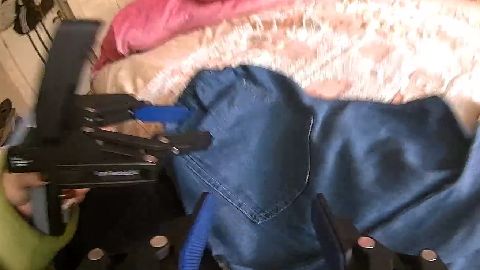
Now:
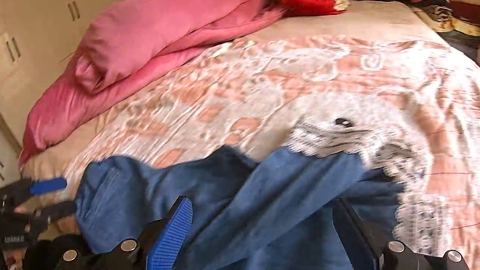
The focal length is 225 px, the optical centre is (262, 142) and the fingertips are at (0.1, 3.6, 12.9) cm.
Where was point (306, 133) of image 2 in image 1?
out of view
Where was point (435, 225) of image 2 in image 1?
out of view
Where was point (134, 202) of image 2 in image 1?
[279, 137]
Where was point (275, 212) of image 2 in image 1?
out of view
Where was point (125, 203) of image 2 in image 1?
[262, 135]
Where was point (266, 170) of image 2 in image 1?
out of view
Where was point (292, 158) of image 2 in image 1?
out of view
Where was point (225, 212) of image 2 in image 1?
[449, 189]
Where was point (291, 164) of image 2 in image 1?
out of view
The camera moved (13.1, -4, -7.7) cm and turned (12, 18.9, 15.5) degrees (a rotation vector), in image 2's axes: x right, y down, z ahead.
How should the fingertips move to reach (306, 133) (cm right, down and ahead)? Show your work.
Match in image 1: out of view, so can't triangulate
Estimated depth ~ 30.6 cm
Right of the camera = (x - centre x) * depth / focal length = (306 - 262) * 30.6 / 225 = 6.0 cm
Down from the camera = (y - centre y) * depth / focal length = (133 - 142) * 30.6 / 225 = -1.2 cm
From the fingertips = (right, down, depth) - fingertips = (6.0, -1.2, 30.6) - (0.1, 3.6, 12.9) = (5.9, -4.8, 17.7) cm
Would closing now pinch that exact spot? no
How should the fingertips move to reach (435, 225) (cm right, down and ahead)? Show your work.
Match in image 1: out of view, so can't triangulate
Estimated depth ~ 16.8 cm
Right of the camera ~ 17.8 cm
Down from the camera ~ 8.5 cm
From the fingertips = (right, down, depth) - fingertips = (17.8, 8.5, 16.8) - (0.1, 3.6, 12.9) = (17.7, 4.9, 3.9) cm
Would closing now pinch that exact spot? no
